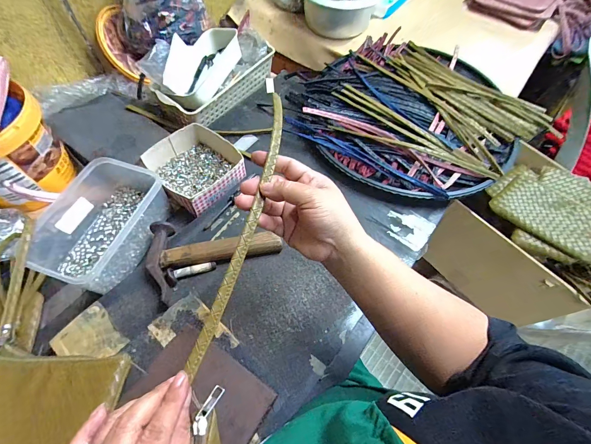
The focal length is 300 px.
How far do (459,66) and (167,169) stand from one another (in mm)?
717

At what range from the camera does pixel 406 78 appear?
2.182 feet

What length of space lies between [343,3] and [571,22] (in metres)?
0.745

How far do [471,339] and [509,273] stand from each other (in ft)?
1.679

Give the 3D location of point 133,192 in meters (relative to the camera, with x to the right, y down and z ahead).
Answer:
(-0.288, -0.052, 0.526)

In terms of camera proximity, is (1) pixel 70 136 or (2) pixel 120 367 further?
(1) pixel 70 136

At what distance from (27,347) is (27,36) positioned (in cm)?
53.5

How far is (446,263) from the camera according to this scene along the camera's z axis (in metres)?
0.787

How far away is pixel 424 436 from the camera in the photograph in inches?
7.27

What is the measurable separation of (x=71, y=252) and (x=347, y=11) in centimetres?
82.9

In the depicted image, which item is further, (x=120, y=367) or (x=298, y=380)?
(x=298, y=380)

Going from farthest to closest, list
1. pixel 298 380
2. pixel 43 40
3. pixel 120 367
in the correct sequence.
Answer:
1. pixel 43 40
2. pixel 298 380
3. pixel 120 367

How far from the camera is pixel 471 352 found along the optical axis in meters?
0.264

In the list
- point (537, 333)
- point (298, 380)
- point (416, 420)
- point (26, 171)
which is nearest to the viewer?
point (416, 420)

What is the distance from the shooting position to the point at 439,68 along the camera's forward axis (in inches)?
26.91

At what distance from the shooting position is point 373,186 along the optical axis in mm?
544

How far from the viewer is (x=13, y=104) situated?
0.461 meters

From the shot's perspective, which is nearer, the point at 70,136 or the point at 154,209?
the point at 154,209

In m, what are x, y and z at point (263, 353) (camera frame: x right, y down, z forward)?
(-0.043, 0.175, 0.395)

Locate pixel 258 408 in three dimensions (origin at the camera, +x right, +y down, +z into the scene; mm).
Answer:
(-40, 201, 320)

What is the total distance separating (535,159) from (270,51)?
0.695 meters

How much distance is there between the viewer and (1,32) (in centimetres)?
50.8

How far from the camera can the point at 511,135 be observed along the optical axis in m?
0.594
